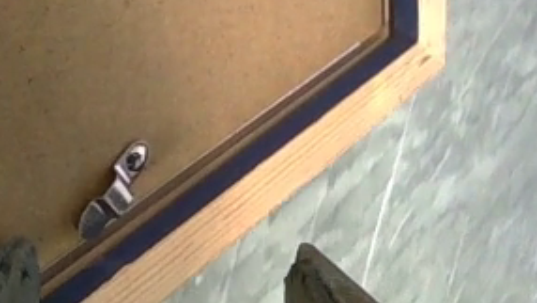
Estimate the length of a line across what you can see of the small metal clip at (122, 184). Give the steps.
Real size ≈ 2.3 cm
Edge pixels: (87, 240), (148, 145)
Apparent size = sqrt((148 - 87)^2 + (240 - 145)^2) = 113 px
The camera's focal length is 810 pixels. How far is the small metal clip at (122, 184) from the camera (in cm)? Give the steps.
Depth = focal length * real size / apparent size = 810 * 2.3 / 113 = 16.5 cm
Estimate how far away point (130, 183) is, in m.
0.169
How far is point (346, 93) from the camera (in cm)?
21.0
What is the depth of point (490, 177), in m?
0.338
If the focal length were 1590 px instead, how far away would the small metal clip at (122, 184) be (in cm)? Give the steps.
Depth = focal length * real size / apparent size = 1590 * 2.3 / 113 = 32.4 cm
